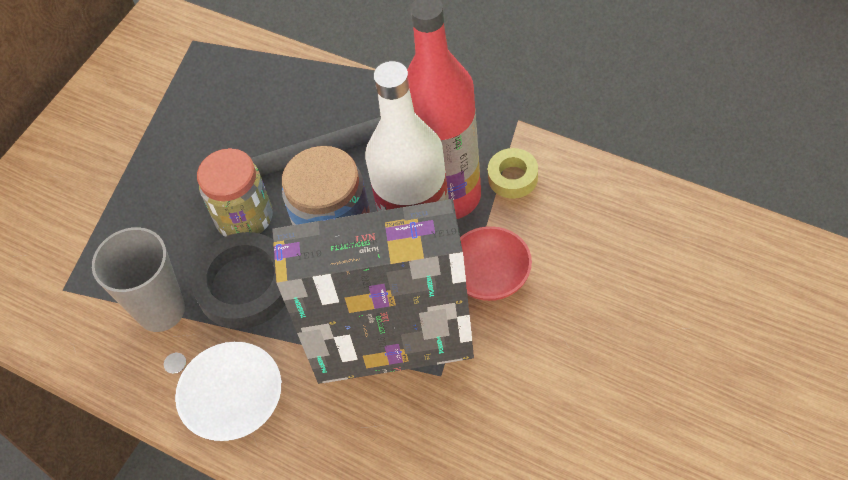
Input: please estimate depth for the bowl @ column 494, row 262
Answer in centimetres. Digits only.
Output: 117.0
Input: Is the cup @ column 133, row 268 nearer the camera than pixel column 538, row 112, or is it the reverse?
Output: cup @ column 133, row 268
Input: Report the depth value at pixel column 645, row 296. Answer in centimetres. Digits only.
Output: 113.6
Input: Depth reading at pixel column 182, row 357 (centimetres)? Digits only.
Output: 114.3
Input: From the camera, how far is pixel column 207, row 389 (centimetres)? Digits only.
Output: 111.7
